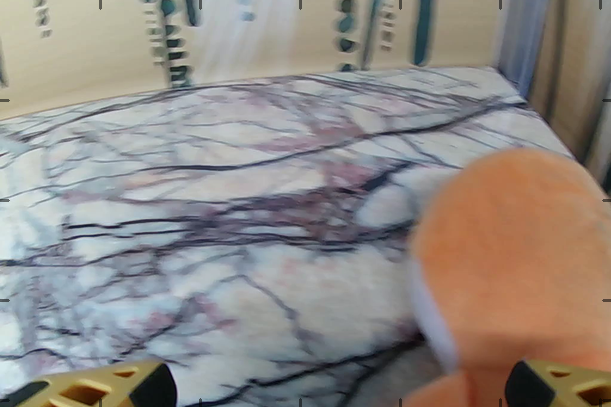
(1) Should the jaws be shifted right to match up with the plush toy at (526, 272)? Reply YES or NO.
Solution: YES
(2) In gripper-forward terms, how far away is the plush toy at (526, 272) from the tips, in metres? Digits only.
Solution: 0.040
